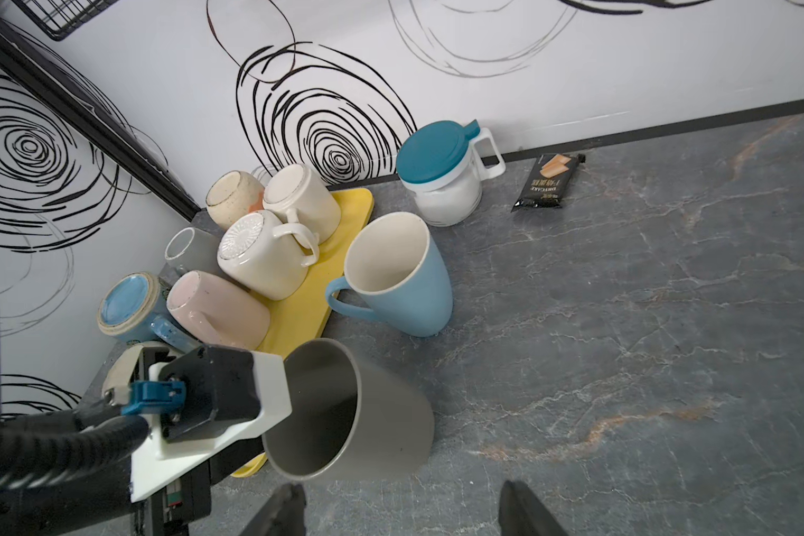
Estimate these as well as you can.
In a coordinate system for this image where y increases upward, would the mug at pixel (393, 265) get a higher y value than the black packet at pixel (548, 178)?
Answer: no
Someone directly in front of the camera, looking back at it, wants to face the blue cup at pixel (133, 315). Should they turn right or left?
Answer: right
If the blue cup got shoved toward the black packet at pixel (548, 178), would it move to the right from the camera's view?
Answer: yes
Is the mug's pixel column index in the image higher than the black packet at pixel (548, 178)'s?
Answer: no
